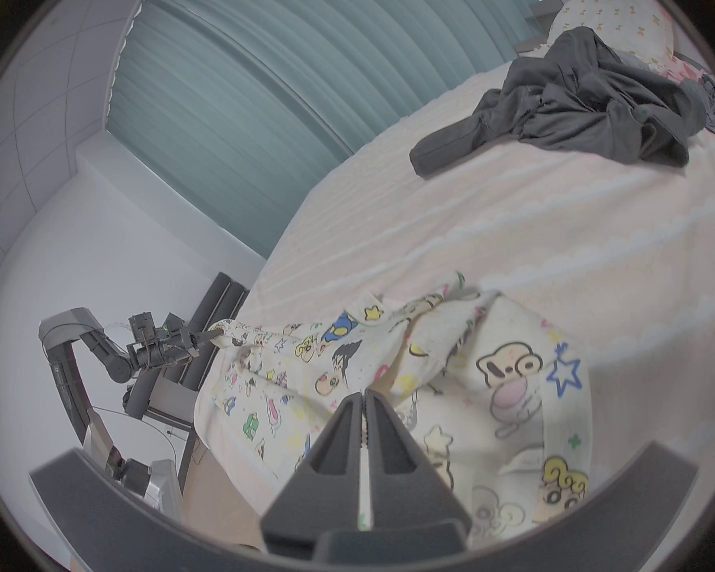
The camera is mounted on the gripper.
Who's farther from the camera here, pixel (497, 308) or pixel (227, 418)?
A: pixel (497, 308)
B: pixel (227, 418)
B

Who's farther from the camera here, pixel (418, 406) or pixel (307, 128)?
A: pixel (418, 406)
B: pixel (307, 128)
B

Who's farther from the camera here, pixel (465, 370) or pixel (332, 405)?
A: pixel (332, 405)
B: pixel (465, 370)
A

